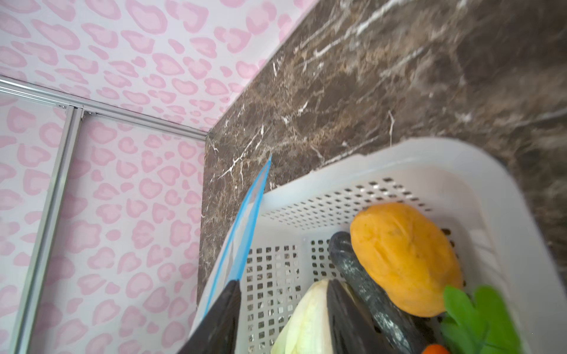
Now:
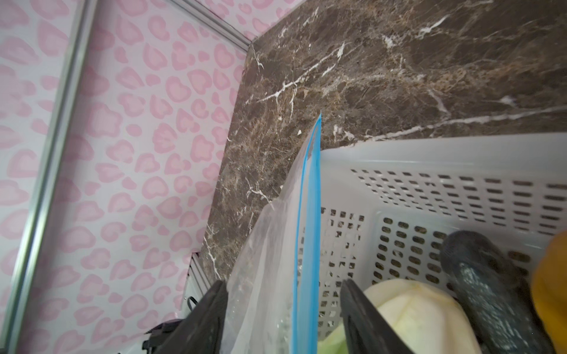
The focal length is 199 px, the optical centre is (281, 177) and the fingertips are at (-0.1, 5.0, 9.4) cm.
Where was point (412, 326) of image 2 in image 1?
[312, 310]
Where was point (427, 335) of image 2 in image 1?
[318, 311]
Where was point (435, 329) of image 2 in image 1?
[322, 305]
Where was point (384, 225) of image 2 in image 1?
[312, 247]
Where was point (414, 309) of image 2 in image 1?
[314, 298]
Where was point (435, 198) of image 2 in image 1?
[329, 214]
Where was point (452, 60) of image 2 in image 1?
[316, 125]
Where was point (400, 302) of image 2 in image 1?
[308, 297]
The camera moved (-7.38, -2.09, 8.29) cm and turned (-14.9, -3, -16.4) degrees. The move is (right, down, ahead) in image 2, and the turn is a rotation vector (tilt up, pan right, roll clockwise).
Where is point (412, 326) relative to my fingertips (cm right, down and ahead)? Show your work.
In image 1: (312, 310)
Lens distortion: small
Corrected for the turn = (312, 310) rotated by (14.9, 3, 16.4) degrees = (291, 250)
Shift in x = 291 - 412 = -121 px
Pixels from centre = 291 - 281 = 10 px
Depth = (focal length * move right - pixels from centre * move ahead) / shift = (199 * (-7.38) - 10 * 8.29) / (-121) = (-1468.62 - 82.9) / (-121) = -1551.52 / (-121) = 12.8 cm
Right of the camera: about 8.4 cm
Down from the camera: about 9.0 cm
From the fingertips = (right, down, depth) - fingertips = (8.4, 9.0, 12.8) - (-0.1, 5.0, 9.4) = (8.5, 4.0, 3.4) cm
Is that point where the fingertips would close? no
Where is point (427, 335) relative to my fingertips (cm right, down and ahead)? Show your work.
In image 1: (318, 311)
Lens distortion: small
Corrected for the turn = (318, 311) rotated by (14.9, 3, 16.4) degrees = (295, 252)
Shift in x = 295 - 427 = -132 px
Pixels from centre = 295 - 281 = 14 px
Depth = (focal length * move right - pixels from centre * move ahead) / shift = (199 * (-7.38) - 14 * 8.29) / (-132) = (-1468.62 - 116.06) / (-132) = -1584.68 / (-132) = 12.0 cm
Right of the camera: about 8.8 cm
Down from the camera: about 8.9 cm
From the fingertips = (right, down, depth) - fingertips = (8.8, 8.9, 12.0) - (-0.1, 5.0, 9.4) = (8.9, 3.9, 2.6) cm
Is that point where the fingertips would close? no
